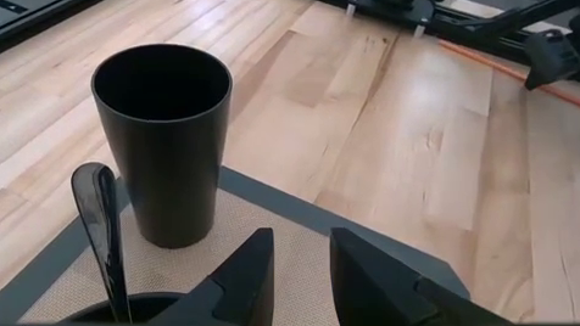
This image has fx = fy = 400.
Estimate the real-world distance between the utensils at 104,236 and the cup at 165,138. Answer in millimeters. approx. 59 millimeters
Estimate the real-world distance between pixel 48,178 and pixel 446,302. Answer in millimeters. approx. 343 millimeters
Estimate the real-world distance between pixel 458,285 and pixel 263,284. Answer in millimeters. approx. 284 millimeters
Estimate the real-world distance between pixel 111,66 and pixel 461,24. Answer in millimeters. approx. 557 millimeters
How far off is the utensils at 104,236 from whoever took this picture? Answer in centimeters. approx. 17.8 centimeters
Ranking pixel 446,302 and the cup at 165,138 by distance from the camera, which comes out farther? the cup at 165,138
